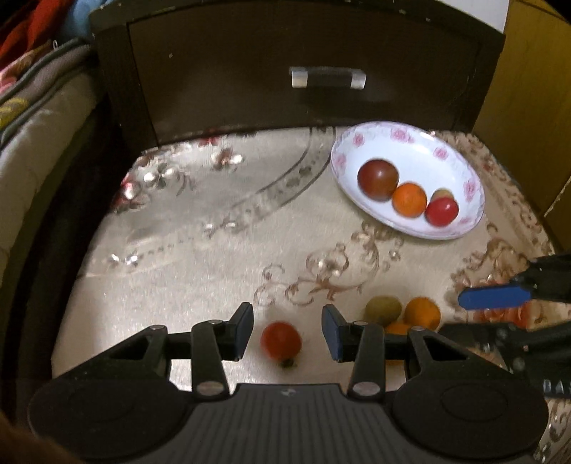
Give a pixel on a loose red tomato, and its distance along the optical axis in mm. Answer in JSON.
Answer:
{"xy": [281, 343], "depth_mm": 167}

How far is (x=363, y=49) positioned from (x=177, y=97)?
22.7cm

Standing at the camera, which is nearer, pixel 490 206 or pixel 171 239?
pixel 171 239

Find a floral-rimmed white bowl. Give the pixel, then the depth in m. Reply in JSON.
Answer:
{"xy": [460, 157], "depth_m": 0.263}

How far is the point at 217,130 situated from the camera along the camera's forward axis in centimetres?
31.0

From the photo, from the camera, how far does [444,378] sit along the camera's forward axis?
5.8 centimetres

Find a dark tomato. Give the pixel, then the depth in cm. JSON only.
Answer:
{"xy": [377, 179], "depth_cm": 23.4}

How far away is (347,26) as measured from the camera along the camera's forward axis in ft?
0.700

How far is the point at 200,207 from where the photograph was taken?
0.258m

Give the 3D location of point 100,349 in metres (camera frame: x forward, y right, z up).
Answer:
(0.164, -0.151, -0.083)

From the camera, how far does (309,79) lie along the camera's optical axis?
0.255m

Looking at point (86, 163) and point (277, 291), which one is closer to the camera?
point (277, 291)

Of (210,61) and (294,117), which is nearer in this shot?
(210,61)

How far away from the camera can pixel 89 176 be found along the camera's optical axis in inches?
9.43

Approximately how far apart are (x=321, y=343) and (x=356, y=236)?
0.106 m

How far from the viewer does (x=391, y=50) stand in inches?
9.37

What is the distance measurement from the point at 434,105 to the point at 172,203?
37.3 cm

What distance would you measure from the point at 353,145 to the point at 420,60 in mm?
158

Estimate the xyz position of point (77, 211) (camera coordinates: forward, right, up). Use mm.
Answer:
(214, -221, 37)

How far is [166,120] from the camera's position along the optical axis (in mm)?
283

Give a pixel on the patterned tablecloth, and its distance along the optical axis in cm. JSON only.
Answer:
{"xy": [200, 257], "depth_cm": 22.6}
